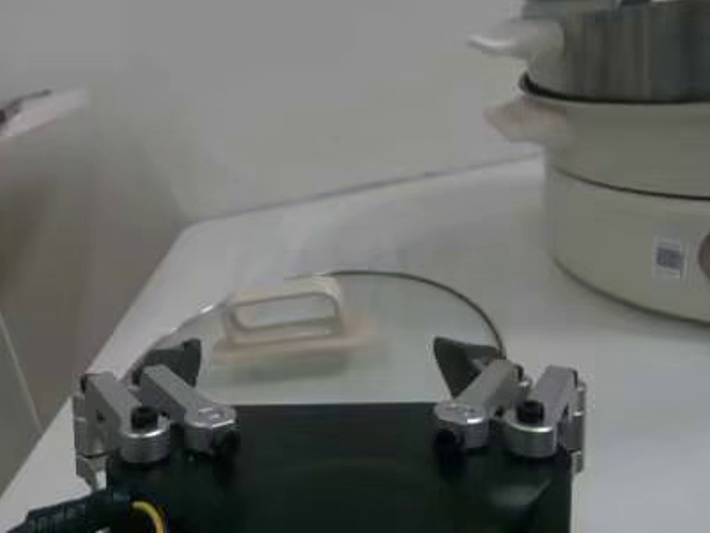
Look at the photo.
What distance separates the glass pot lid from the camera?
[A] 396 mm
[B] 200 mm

[A]

